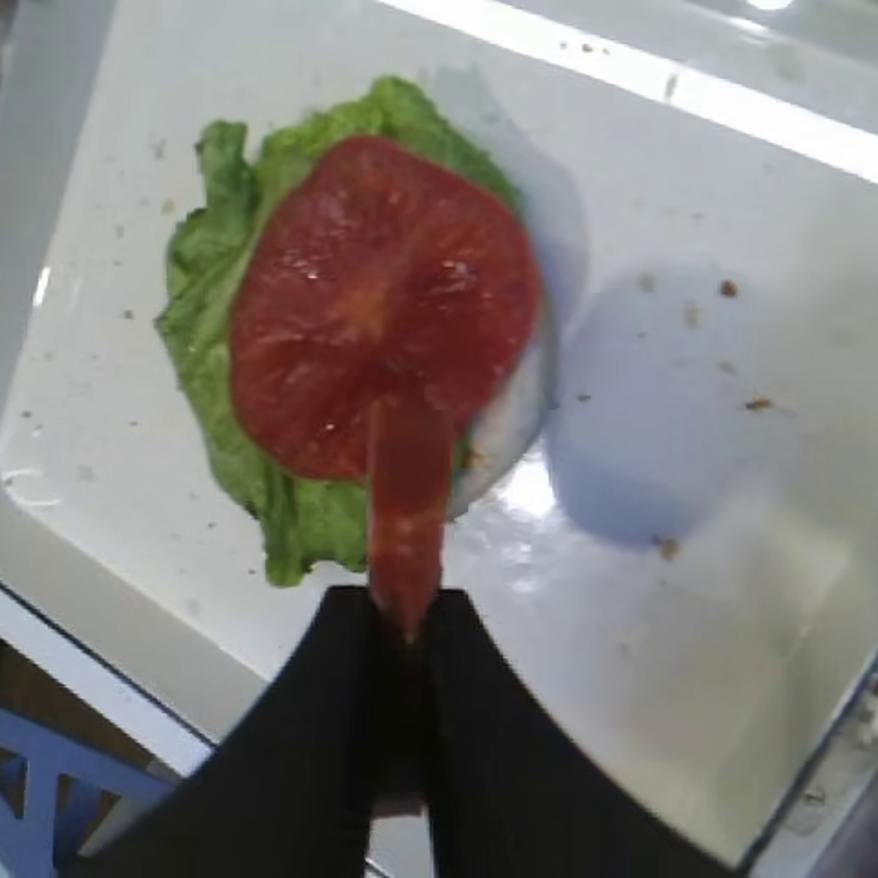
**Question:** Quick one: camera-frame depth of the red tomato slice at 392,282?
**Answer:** Approximately 7.7 inches

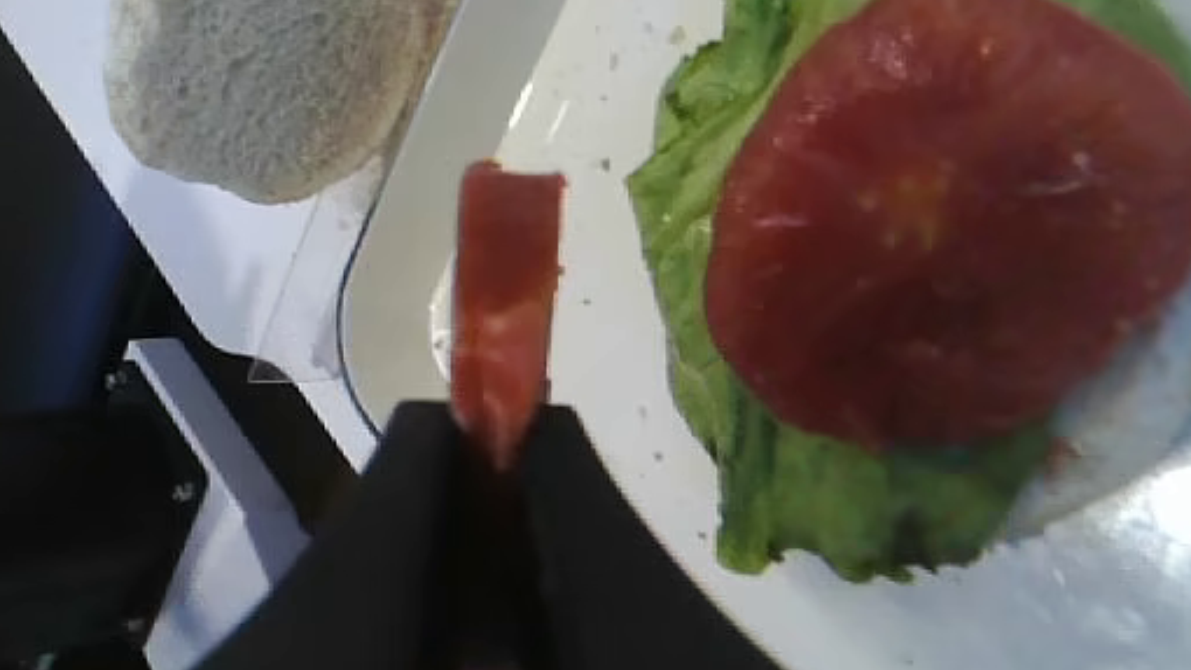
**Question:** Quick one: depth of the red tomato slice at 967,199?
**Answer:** Approximately 6.8 inches

